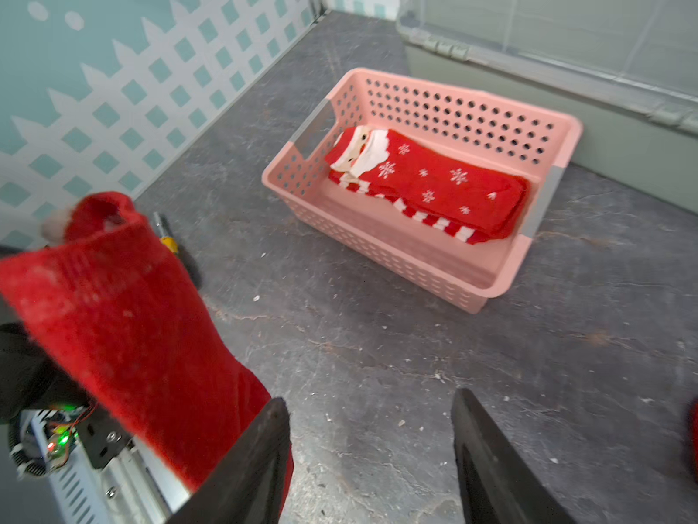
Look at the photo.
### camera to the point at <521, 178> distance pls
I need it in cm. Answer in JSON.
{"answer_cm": 33.2}

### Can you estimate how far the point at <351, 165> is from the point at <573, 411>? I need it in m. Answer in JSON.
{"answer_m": 0.349}

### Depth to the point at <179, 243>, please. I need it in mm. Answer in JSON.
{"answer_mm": 470}

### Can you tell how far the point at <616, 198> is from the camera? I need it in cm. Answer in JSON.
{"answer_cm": 32.4}

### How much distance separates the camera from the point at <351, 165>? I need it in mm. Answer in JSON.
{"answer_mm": 399}

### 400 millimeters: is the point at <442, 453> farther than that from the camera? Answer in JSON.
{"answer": false}

